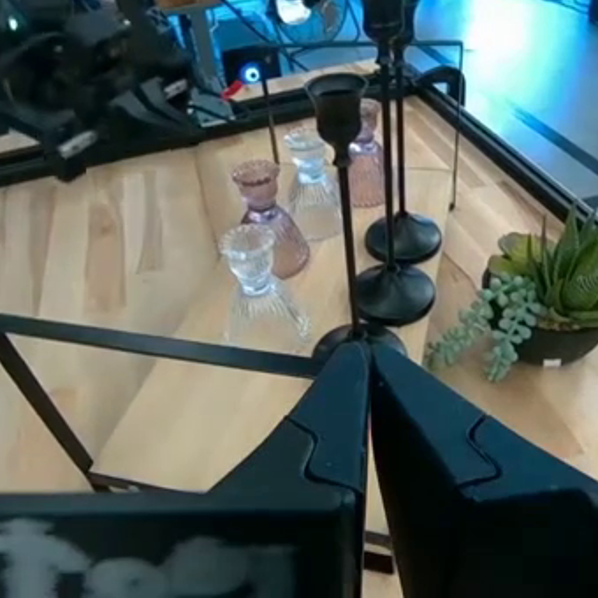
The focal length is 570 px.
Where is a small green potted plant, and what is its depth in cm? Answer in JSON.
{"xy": [565, 284], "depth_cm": 39.2}
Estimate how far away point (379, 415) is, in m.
0.09
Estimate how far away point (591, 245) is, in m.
0.38
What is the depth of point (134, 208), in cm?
70.3
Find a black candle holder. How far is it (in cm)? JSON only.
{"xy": [335, 90], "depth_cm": 35.8}
